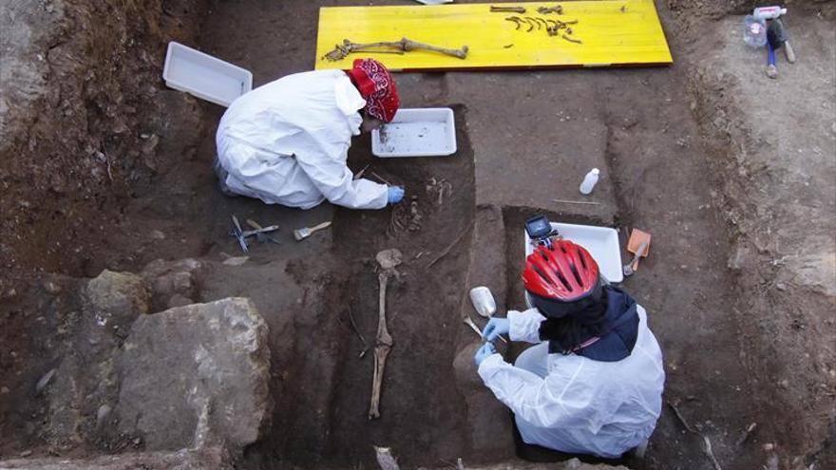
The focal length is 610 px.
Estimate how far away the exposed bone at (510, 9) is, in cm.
616.8
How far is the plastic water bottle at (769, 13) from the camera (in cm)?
565.2
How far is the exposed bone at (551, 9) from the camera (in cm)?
614.8
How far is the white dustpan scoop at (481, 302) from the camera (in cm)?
426.6
